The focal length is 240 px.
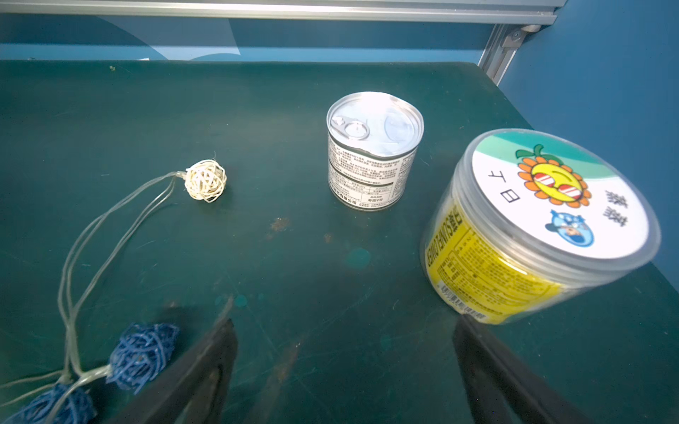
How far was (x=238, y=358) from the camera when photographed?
0.142 meters

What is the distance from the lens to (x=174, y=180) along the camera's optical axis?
21.9cm

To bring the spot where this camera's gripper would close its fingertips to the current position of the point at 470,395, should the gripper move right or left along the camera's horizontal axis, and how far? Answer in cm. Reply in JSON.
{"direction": "right", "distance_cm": 4.7}

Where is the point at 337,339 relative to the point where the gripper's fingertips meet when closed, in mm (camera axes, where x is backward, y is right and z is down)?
(-56, -2, 31)

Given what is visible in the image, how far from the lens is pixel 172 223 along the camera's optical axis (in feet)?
0.633

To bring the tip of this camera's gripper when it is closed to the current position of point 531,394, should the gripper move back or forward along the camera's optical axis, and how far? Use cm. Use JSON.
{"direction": "back", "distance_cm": 3.4}

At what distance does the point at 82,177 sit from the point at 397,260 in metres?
0.287

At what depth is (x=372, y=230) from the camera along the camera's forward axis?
200 millimetres

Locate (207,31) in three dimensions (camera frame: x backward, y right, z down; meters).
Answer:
(-0.345, -0.192, -0.228)

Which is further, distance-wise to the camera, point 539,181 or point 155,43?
point 155,43

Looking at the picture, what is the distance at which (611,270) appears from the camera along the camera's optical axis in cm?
10.4

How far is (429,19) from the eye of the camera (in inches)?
12.93

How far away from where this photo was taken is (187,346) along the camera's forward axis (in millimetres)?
144

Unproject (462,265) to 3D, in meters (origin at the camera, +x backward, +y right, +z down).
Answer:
(-0.139, 0.072, 0.036)

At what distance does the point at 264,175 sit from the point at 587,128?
13.86 inches

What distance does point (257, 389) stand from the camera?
13.3cm

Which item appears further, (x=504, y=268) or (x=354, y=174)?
(x=354, y=174)

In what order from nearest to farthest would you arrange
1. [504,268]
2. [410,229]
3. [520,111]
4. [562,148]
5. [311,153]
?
[504,268] < [562,148] < [410,229] < [311,153] < [520,111]

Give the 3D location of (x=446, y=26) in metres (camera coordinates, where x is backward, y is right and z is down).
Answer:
(-0.351, 0.158, -0.240)

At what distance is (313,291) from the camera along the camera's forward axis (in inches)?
6.59

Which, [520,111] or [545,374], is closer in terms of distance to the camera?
[545,374]

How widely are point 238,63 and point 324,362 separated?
392mm

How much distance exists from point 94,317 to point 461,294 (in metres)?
0.232

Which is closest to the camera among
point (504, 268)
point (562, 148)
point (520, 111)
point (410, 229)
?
point (504, 268)

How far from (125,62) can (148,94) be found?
10.6cm

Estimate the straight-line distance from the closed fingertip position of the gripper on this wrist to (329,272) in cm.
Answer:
8.1

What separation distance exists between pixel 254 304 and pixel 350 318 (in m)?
0.066
